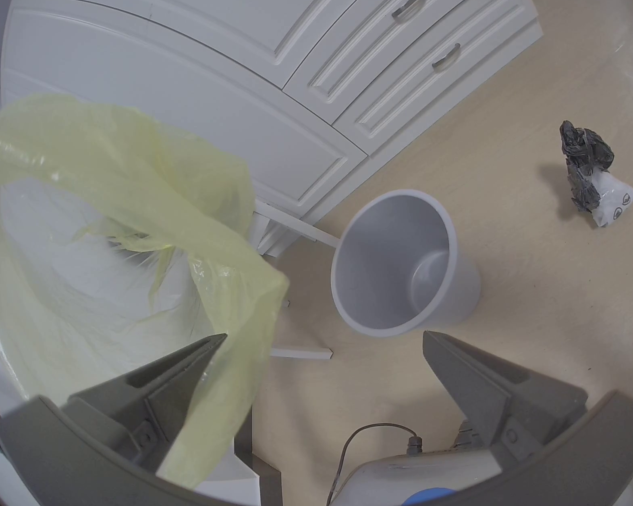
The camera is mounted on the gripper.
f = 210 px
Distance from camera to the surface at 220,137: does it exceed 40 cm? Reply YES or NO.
YES
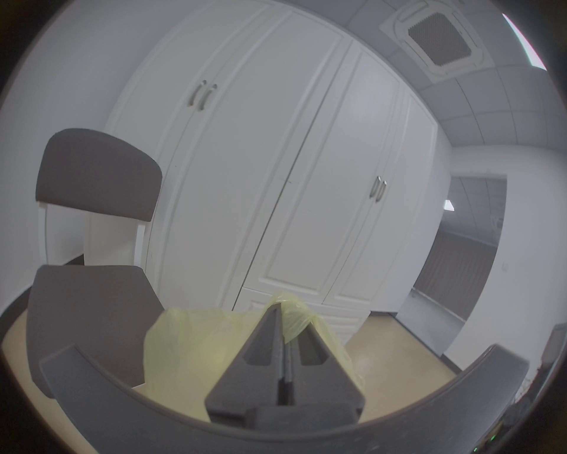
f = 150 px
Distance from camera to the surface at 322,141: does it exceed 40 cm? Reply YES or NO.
YES
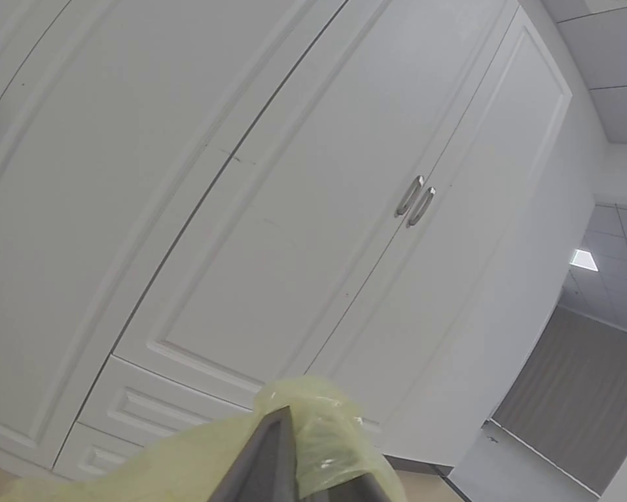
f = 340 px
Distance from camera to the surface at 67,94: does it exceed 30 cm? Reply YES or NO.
YES
